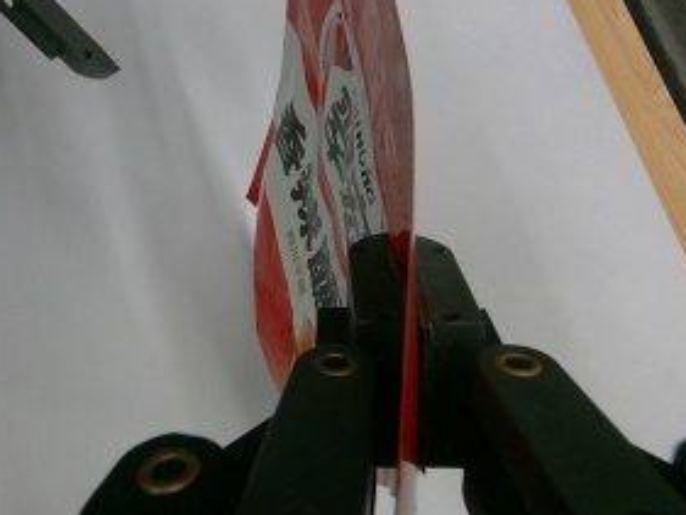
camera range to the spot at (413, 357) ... 8.2 centimetres
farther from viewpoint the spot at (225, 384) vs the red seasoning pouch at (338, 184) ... the spot at (225, 384)
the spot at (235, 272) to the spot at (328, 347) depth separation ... 23.5 centimetres
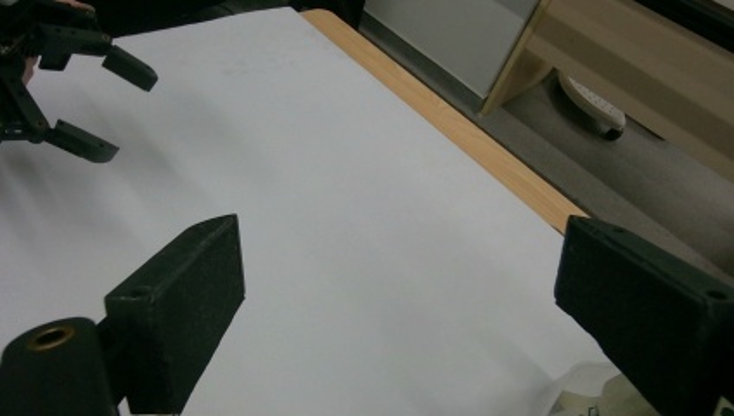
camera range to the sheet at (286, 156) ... 41.9 centimetres
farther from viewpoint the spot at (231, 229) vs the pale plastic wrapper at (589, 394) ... the pale plastic wrapper at (589, 394)
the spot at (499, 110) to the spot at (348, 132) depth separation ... 116.9 centimetres
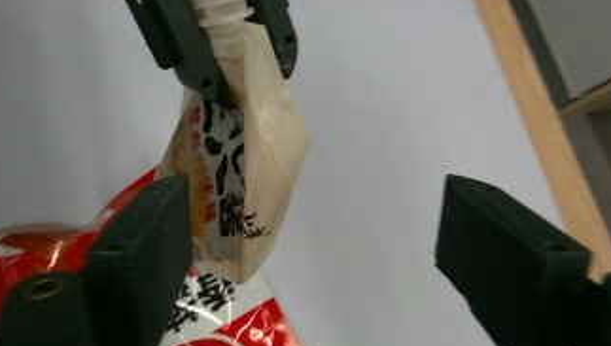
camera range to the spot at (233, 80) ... 11.6 centimetres
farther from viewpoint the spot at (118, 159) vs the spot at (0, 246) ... the spot at (118, 159)
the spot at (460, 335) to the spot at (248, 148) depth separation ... 23.1 centimetres
